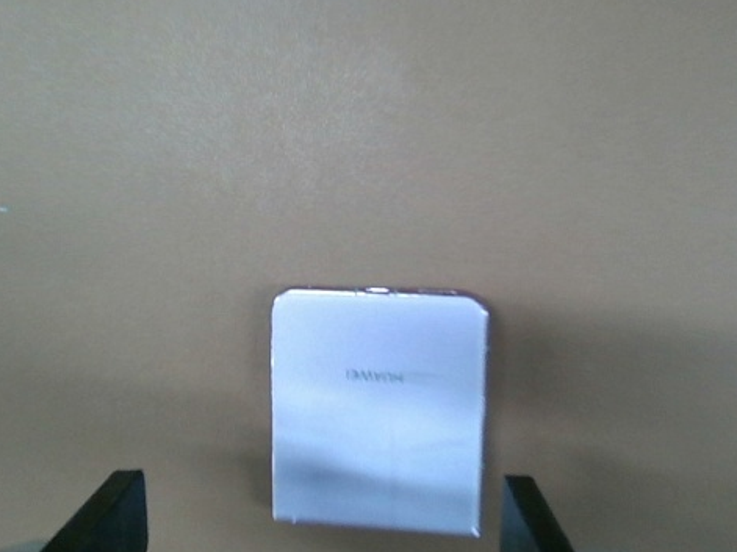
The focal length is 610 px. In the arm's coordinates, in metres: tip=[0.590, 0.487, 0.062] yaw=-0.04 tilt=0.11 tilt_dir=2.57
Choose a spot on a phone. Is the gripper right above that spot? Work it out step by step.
Phone: at (377, 368)
Spot straight below the gripper: (350, 435)
Offset right in the picture ~ 0.009 m
Offset up in the picture ~ 0.023 m
Picture right, in the arm's axes = (cos(yaw), sin(yaw)) = (cos(-0.04), sin(-0.04)) = (0.999, -0.040)
Picture up, in the arm's axes = (-sin(yaw), cos(yaw)) = (0.040, 0.999)
Move = offset right * picture right + offset up * picture up = 0.009 * (0.999, -0.040) + 0.023 * (0.040, 0.999) = (0.010, 0.023) m
Goal = tip + move = (0.590, 0.487) + (0.010, 0.023) = (0.600, 0.510) m
Length of the move = sqrt(0.010**2 + 0.023**2) = 0.025 m
Lined up (within 0.02 m)? 0.025 >= 0.02, so no
